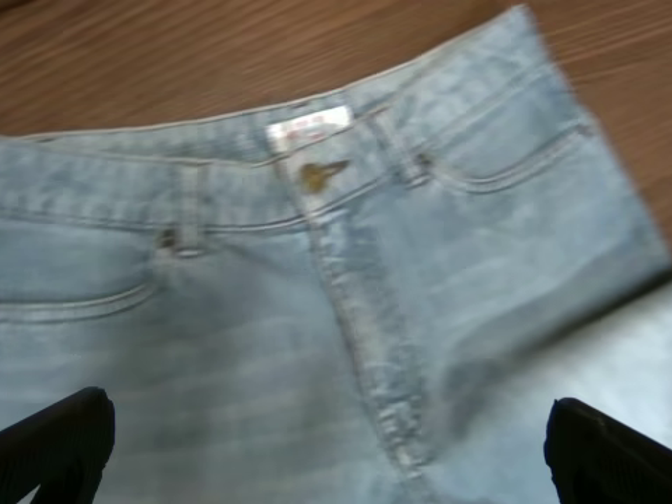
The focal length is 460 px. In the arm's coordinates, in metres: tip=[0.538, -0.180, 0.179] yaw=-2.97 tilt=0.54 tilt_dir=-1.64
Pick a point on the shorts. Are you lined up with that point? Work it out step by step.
Shorts: pixel (301, 291)
Where the gripper would land: (289, 329)
Offset right in the image ≈ 0.008 m
Offset up in the image ≈ 0.022 m
Image right, in the arm's axes = (cos(yaw), sin(yaw)) = (cos(-2.97), sin(-2.97)) = (-0.985, -0.171)
Image up, in the arm's axes = (-sin(yaw), cos(yaw)) = (0.171, -0.985)
Move = offset right × image right + offset up × image up = 0.008 × (-0.985, -0.171) + 0.022 × (0.171, -0.985) = (-0.004, -0.023) m
Goal = tip + move = (0.538, -0.180) + (-0.004, -0.023) = (0.534, -0.203) m
Distance to move = √((-0.004)² + (-0.023)²) = 0.023 m
Lined up (within 0.02 m)? 0.023 ≥ 0.02, so no
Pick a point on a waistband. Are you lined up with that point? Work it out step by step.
Waistband: pixel (161, 175)
Where the gripper would land: (289, 329)
Offset right in the image ≈ -0.078 m
Offset up in the image ≈ 0.092 m
Image right, in the arm's axes = (cos(yaw), sin(yaw)) = (cos(-2.97), sin(-2.97)) = (-0.985, -0.171)
Image up, in the arm's axes = (-sin(yaw), cos(yaw)) = (0.171, -0.985)
Move = offset right × image right + offset up × image up = -0.078 × (-0.985, -0.171) + 0.092 × (0.171, -0.985) = (0.093, -0.077) m
Goal = tip + move = (0.538, -0.180) + (0.093, -0.077) = (0.631, -0.257) m
Distance to move = √(0.093² + (-0.077)²) = 0.121 m
Lined up (within 0.02 m)? 0.121 ≥ 0.02, so no
